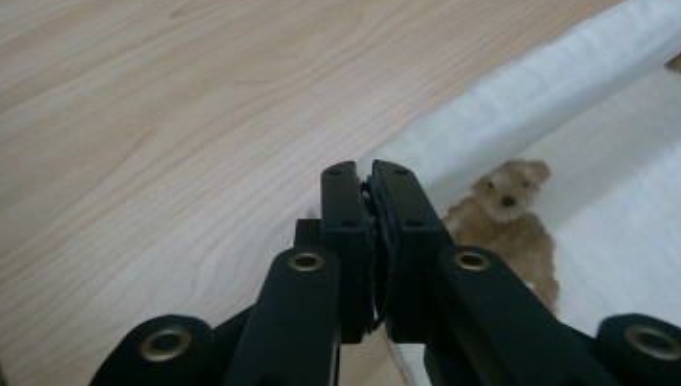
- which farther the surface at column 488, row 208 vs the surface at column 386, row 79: the surface at column 386, row 79
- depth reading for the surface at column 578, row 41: 16.9 cm
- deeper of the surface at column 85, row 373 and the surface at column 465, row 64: the surface at column 465, row 64
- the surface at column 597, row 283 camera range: 15.8 cm
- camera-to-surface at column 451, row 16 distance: 22.1 cm
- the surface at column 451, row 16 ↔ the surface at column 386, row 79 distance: 5.5 cm
